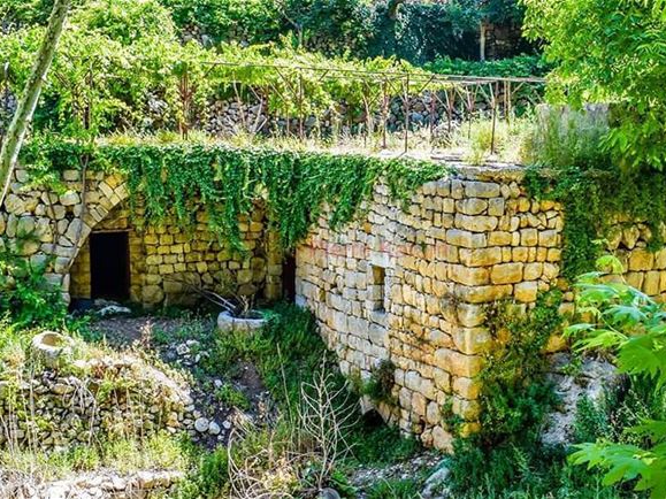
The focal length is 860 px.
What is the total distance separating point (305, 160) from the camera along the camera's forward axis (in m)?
10.2

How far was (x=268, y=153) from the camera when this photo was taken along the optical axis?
10537 mm

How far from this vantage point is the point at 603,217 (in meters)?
7.92

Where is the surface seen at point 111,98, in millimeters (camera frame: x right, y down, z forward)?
(-2918, -1991, 11479)

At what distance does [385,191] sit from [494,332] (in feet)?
6.48

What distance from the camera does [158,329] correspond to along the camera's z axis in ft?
34.9

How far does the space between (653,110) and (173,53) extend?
23.5ft

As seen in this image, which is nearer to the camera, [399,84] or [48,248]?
[48,248]

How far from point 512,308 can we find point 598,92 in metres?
2.07

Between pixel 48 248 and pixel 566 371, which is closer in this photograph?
pixel 566 371

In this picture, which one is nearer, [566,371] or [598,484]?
[598,484]

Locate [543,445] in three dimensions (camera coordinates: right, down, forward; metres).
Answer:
(1.81, 1.69, 7.38)

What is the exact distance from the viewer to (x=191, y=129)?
12288 millimetres

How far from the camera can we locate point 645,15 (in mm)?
7024

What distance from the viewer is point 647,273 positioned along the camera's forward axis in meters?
8.30

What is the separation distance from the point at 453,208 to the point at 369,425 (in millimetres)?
2713

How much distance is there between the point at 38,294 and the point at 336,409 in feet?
12.7

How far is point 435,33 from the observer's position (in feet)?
64.7

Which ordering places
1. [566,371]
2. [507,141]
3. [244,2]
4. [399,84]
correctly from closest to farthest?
1. [566,371]
2. [507,141]
3. [399,84]
4. [244,2]

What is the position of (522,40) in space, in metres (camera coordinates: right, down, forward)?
(4.47, -4.92, 20.17)

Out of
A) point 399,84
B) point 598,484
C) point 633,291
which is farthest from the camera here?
point 399,84

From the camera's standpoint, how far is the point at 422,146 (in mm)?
10022

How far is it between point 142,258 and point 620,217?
6.43m
